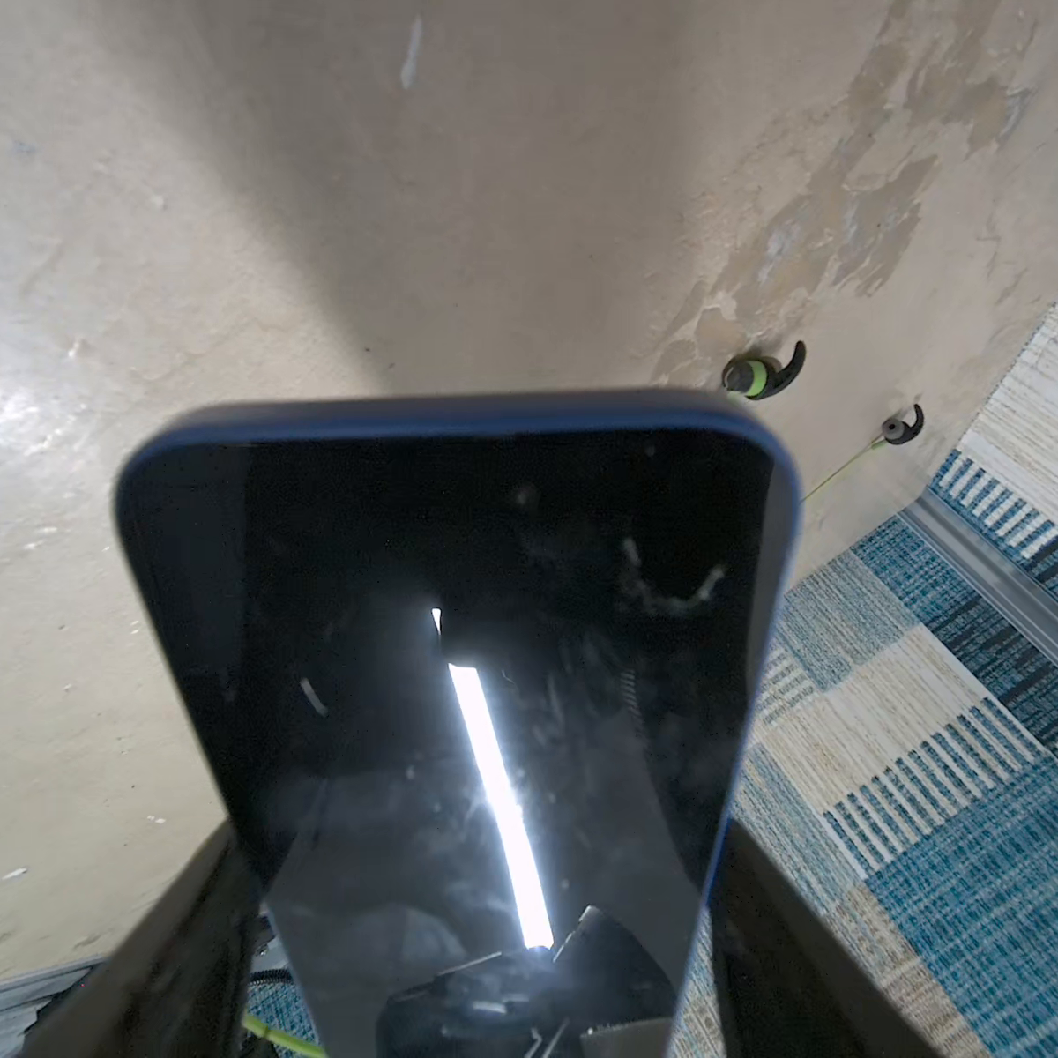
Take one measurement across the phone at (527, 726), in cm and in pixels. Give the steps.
True size ~ 7.0 cm
Edge pixels: (198, 738), (747, 718)
Apparent size = sqrt((747 - 198)**2 + (738 - 718)**2) = 549 px
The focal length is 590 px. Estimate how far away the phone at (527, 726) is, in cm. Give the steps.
Depth = focal length * true size / apparent size = 590 * 7.0 / 549 = 7.5 cm
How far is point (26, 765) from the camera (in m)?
0.18
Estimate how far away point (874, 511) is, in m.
0.57
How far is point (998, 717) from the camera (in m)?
0.58
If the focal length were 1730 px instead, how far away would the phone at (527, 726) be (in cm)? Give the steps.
Depth = focal length * true size / apparent size = 1730 * 7.0 / 549 = 22.1 cm
